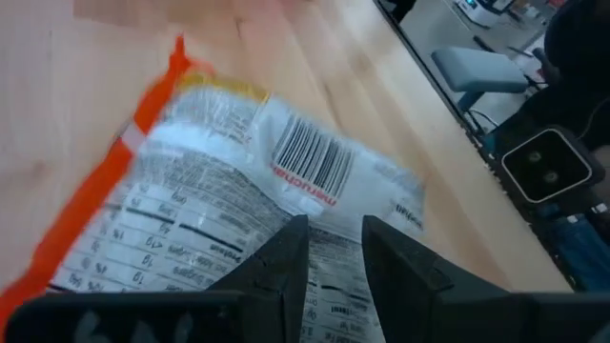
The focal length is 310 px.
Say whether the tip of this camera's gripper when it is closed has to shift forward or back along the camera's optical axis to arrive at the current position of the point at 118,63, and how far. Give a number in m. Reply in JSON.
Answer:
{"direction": "forward", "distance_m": 0.036}

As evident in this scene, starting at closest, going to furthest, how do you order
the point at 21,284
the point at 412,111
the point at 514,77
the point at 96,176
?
the point at 21,284 → the point at 96,176 → the point at 412,111 → the point at 514,77

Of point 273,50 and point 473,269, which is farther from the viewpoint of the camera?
point 273,50

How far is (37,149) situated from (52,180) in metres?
0.014

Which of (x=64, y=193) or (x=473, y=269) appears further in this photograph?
(x=473, y=269)

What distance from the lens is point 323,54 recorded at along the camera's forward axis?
23.2 cm

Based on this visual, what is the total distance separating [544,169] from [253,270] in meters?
0.234

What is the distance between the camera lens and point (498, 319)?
4.1 cm

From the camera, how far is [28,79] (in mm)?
122

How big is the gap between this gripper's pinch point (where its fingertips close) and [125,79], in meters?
0.118

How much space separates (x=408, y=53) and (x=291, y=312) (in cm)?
29.7

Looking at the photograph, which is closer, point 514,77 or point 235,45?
point 235,45

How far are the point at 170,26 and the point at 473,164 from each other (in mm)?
230

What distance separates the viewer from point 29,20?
13.7 centimetres

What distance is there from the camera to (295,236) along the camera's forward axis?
8.6cm

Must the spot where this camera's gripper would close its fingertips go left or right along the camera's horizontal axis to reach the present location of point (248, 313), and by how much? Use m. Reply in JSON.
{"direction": "left", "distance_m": 0.017}

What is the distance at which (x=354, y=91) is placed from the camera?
8.71 inches

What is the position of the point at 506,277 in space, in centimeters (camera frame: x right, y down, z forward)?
(11.9, 6.2, 18.2)

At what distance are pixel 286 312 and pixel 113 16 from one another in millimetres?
178

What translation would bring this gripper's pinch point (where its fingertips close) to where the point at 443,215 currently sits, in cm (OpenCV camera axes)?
(7.3, 0.6, 7.9)

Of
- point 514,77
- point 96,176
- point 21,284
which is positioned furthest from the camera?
point 514,77

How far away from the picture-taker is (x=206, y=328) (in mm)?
36

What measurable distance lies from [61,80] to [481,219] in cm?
24.1

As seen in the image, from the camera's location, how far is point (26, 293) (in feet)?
0.277

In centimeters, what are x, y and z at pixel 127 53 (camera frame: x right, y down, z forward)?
(-8.9, -5.9, 15.1)

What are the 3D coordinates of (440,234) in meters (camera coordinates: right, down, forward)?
(0.077, 0.035, 0.178)

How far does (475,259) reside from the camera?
179 millimetres
